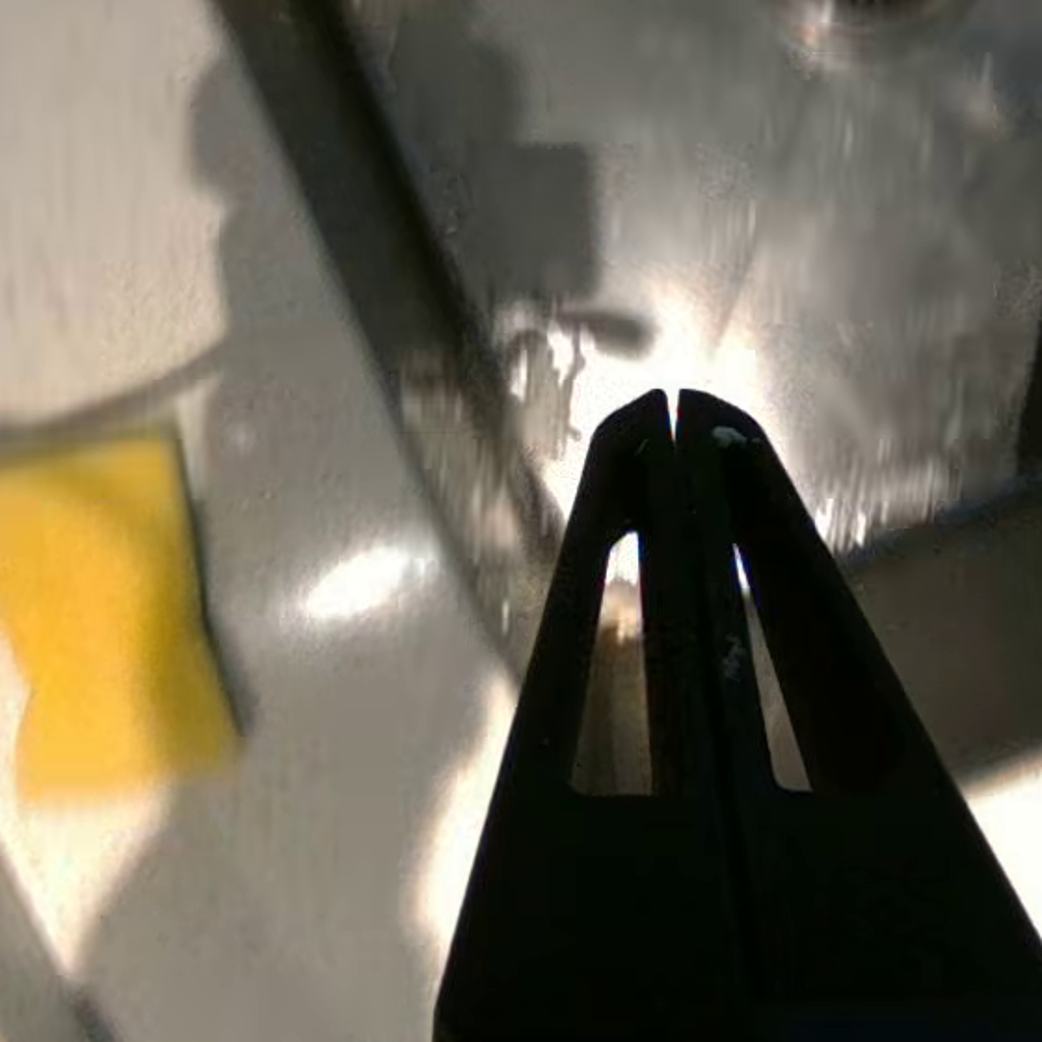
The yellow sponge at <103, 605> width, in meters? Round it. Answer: 0.06
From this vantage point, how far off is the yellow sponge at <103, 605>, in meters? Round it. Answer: 0.33
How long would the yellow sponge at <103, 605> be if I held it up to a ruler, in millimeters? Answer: 101
